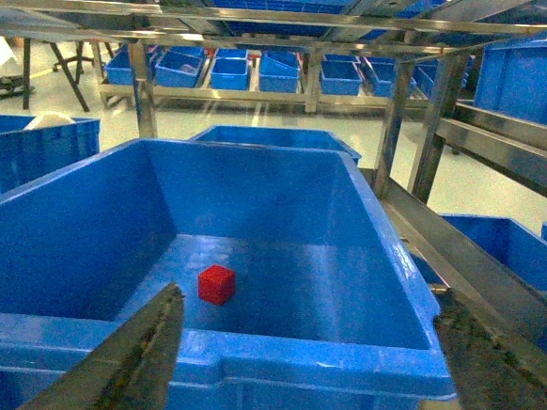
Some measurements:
Measure how far the spot at (395, 135) and the spot at (314, 43) are from each other. Give it in millimetres. -> 364
What is the distance between the camera and the spot at (190, 285)? Give it in millimetres. -> 527
Are the camera and the spot at (395, 135) separated by more than 600 mm? (Y/N) -> Y
If I'm looking through this camera, how far away is the spot at (314, 43)? Give it in millimetres. -> 742
What's the range from the camera to the spot at (426, 296)? Give it in millimetres. -> 220
